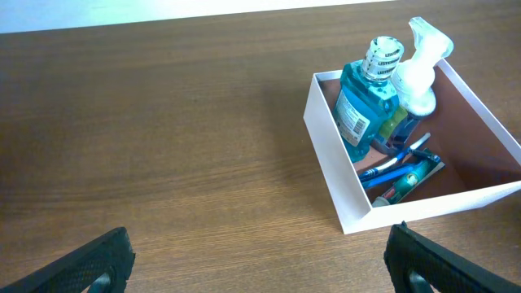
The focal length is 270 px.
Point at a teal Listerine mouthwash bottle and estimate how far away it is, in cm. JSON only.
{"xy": [368, 101], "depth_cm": 28.6}
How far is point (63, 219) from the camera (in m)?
0.334
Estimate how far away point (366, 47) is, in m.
0.527
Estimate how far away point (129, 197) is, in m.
0.351
